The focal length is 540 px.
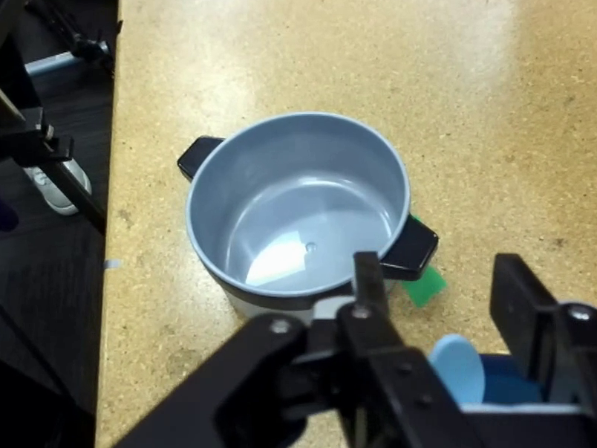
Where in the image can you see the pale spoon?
[458,368]

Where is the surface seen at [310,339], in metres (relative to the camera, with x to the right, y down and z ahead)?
(0.003, 0.026, 0.123)

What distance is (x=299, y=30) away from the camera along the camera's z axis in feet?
1.556

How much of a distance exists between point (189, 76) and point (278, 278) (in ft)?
0.700

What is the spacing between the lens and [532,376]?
0.447 ft

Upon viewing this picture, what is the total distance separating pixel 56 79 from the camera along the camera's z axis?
1634mm

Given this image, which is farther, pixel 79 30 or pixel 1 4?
pixel 79 30

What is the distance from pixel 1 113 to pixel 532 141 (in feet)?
1.216

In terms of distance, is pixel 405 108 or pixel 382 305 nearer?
pixel 382 305

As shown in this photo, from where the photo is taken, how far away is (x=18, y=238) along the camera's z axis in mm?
1317

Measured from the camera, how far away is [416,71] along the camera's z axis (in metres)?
0.425

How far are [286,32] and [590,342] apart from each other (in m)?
0.423

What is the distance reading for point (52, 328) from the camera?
3.806ft

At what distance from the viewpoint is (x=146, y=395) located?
1.011 ft

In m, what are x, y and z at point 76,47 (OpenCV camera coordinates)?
(-0.605, -0.486, 1.547)

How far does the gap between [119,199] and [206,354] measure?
14.0 cm

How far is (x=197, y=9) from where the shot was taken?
512mm

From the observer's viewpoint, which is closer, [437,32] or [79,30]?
[437,32]
